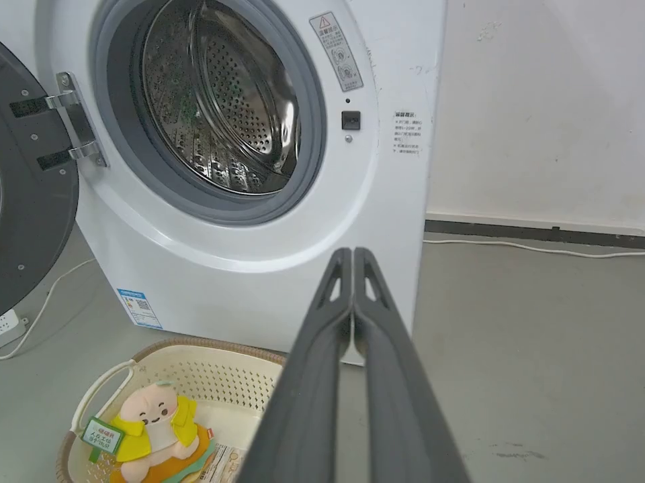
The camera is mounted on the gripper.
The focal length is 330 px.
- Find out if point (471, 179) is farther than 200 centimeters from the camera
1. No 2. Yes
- 1
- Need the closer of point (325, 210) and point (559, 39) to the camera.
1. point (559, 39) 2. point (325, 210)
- 2
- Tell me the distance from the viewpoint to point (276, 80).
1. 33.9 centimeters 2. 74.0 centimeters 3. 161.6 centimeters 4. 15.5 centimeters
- 2
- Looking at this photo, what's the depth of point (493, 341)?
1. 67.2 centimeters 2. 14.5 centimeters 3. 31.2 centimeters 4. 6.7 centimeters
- 1
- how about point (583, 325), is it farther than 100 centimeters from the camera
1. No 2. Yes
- 1
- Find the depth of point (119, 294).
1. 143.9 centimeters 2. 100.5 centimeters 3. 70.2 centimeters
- 3
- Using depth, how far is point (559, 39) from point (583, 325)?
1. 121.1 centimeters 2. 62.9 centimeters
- 2
